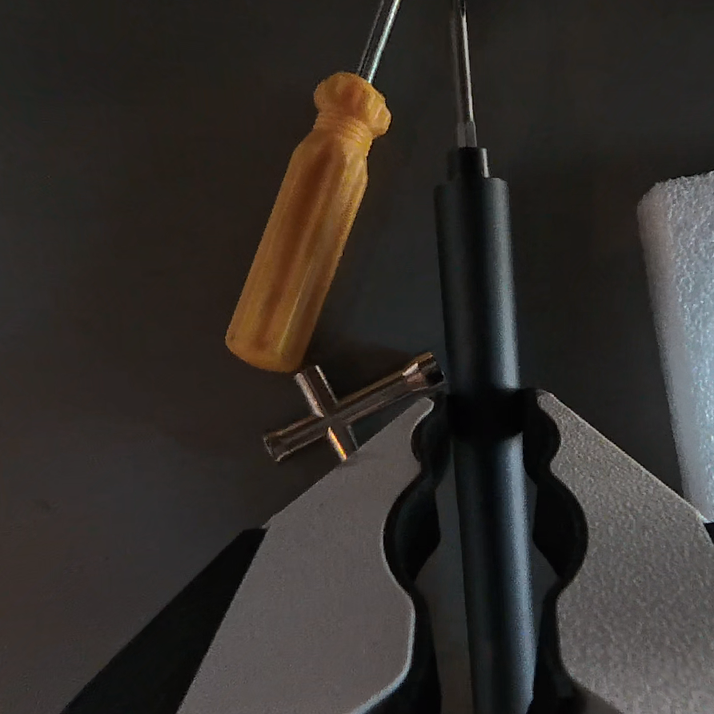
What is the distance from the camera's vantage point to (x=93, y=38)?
18.3cm

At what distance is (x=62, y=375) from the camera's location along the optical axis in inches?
6.87

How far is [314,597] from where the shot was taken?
0.082 metres

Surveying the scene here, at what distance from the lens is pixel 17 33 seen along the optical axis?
18.4 cm

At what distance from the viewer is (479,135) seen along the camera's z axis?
0.172m

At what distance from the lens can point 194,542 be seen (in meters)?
0.167
